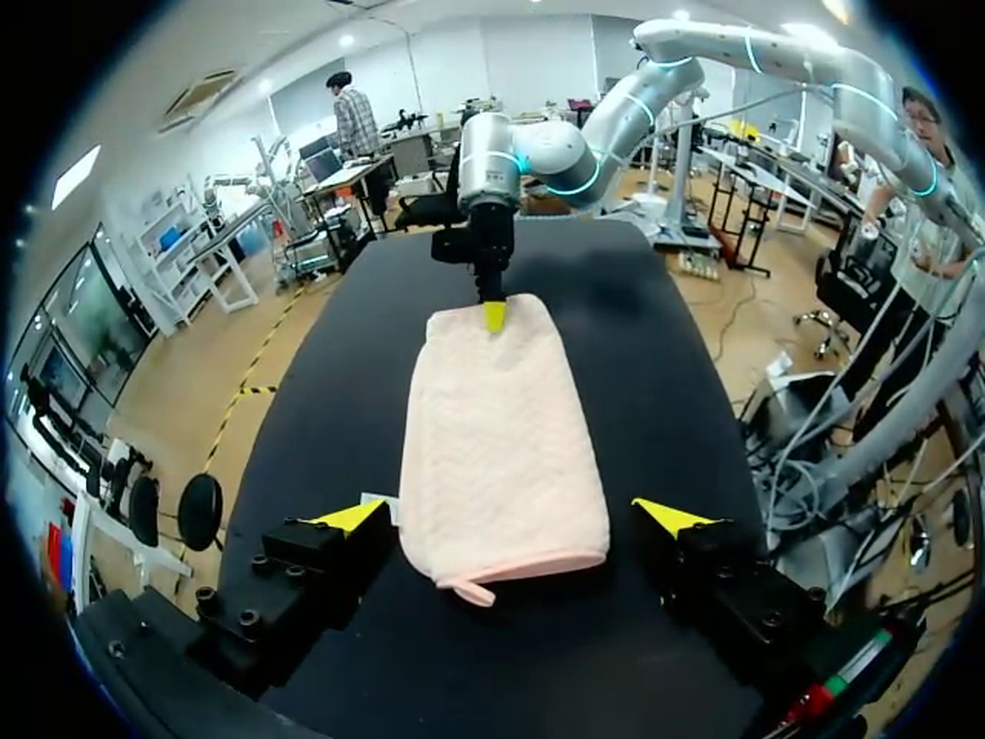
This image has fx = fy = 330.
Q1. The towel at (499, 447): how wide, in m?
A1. 0.205 meters

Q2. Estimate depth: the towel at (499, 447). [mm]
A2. 331 millimeters

